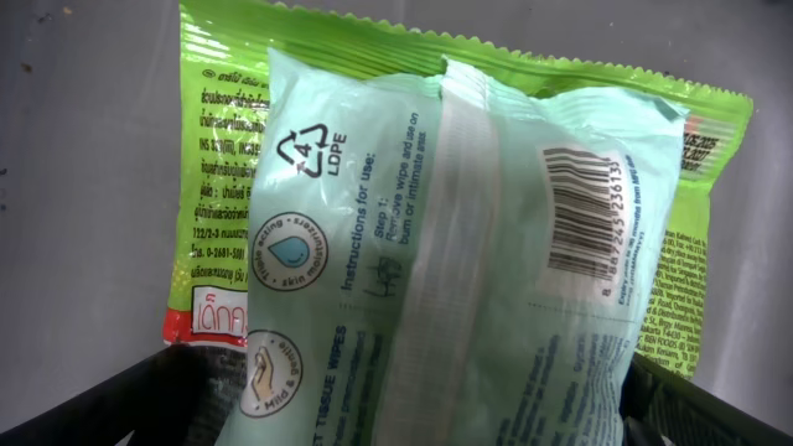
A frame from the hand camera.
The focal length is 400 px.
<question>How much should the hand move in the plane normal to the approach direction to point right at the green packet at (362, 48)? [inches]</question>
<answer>To center the green packet at (362, 48) on the tool axis, the gripper moves 0.2 inches left and 2.7 inches up.</answer>
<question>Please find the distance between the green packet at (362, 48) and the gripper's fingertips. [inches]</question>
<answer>The gap from the gripper tips to the green packet at (362, 48) is around 2.8 inches.</answer>
